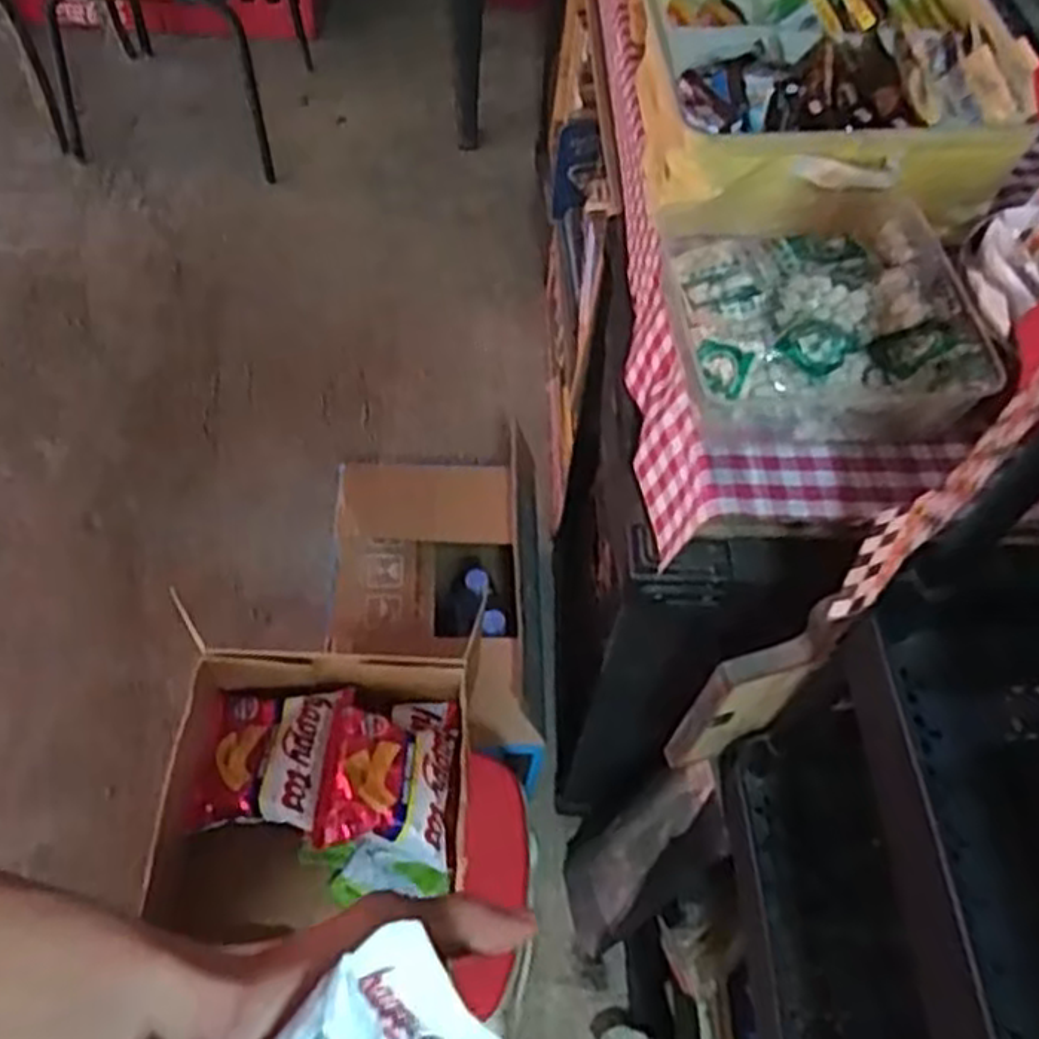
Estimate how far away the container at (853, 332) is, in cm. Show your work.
Endpoints: (670, 321), (984, 323)
Actual size ~ 22.8 cm
Size in the image = sqrt((984 - 670)**2 + (323 - 321)**2) = 314 px
Focal length ~ 940 px
Distance = focal length * actual size / size in the image = 940 * 22.8 / 314 = 68.3 cm
